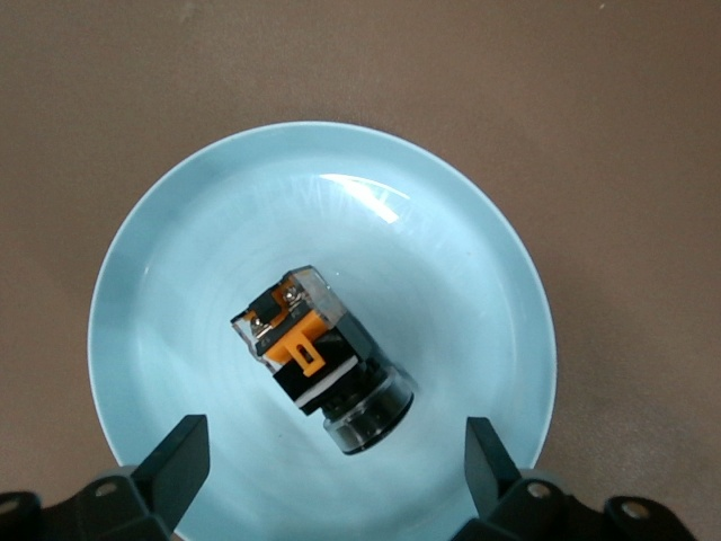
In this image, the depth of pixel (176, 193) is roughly 173 mm.
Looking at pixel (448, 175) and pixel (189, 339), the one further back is pixel (189, 339).
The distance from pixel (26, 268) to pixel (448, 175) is 195 mm.
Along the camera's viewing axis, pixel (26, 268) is 200 mm out.
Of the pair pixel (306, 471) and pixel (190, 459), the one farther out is pixel (306, 471).
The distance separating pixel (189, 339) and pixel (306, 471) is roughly 77 mm.
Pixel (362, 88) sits 177 mm from the camera.
